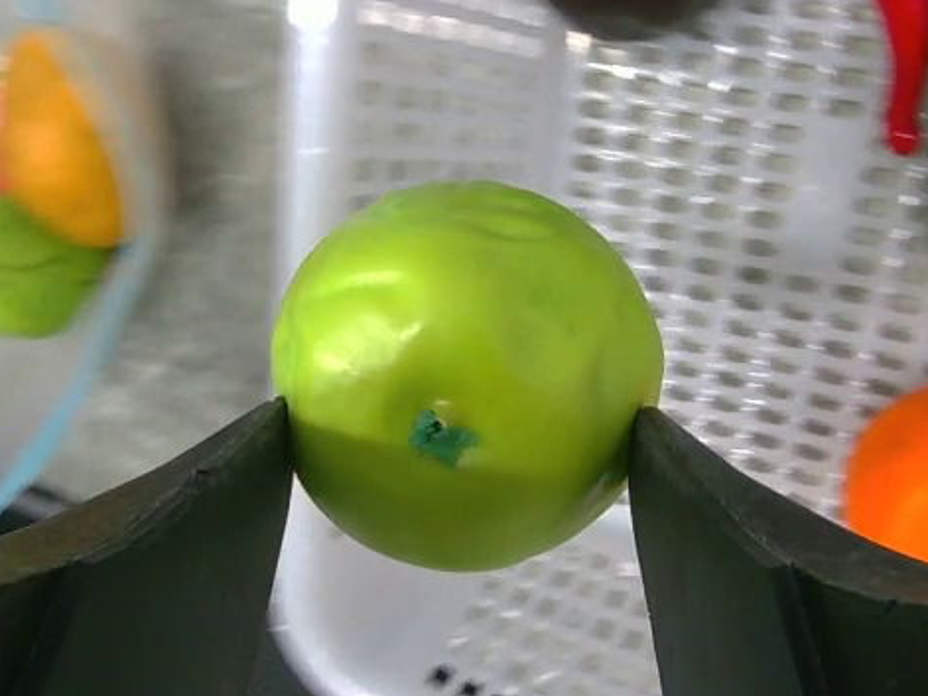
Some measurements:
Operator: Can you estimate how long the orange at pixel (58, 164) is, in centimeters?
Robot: 8.4 cm, roughly.
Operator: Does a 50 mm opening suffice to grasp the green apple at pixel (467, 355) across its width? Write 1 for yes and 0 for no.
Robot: 0
